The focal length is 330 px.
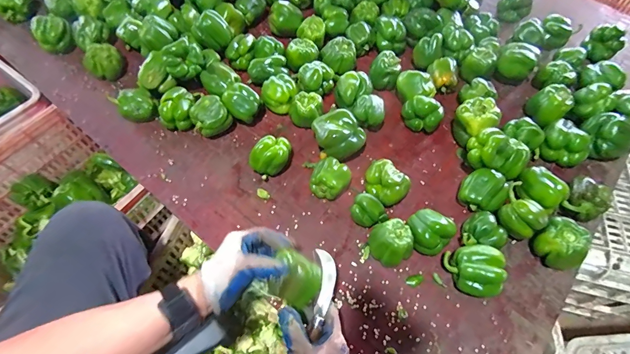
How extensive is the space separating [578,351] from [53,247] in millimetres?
837

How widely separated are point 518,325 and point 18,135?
3.645 feet

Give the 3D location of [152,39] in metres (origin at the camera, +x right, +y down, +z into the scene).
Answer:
(-0.343, -0.293, 0.715)

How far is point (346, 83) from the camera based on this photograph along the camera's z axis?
2.311 feet

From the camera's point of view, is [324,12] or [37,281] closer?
[37,281]

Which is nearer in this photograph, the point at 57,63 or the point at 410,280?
the point at 410,280

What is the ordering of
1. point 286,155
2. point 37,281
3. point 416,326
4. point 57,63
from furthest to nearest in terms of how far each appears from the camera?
point 57,63 → point 286,155 → point 416,326 → point 37,281

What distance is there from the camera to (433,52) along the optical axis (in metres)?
0.755

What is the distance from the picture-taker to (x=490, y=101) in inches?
25.11

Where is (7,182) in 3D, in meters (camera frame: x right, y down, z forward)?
(-0.736, 0.014, 0.823)

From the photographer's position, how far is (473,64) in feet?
2.413

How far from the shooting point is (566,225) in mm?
533

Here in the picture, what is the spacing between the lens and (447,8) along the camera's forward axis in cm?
80.8

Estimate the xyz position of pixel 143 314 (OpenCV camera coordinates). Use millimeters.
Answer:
(-201, 162, 395)

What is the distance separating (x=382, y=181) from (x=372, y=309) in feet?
0.724

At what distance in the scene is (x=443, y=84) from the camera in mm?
724

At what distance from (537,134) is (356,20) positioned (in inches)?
19.43

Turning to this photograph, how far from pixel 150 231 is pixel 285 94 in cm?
49.5

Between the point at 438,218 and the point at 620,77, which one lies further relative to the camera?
the point at 620,77

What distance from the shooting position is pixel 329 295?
0.455 m

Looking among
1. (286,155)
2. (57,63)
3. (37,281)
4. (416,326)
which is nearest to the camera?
(37,281)

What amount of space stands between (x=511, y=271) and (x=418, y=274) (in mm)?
164

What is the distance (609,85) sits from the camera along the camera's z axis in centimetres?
66.4
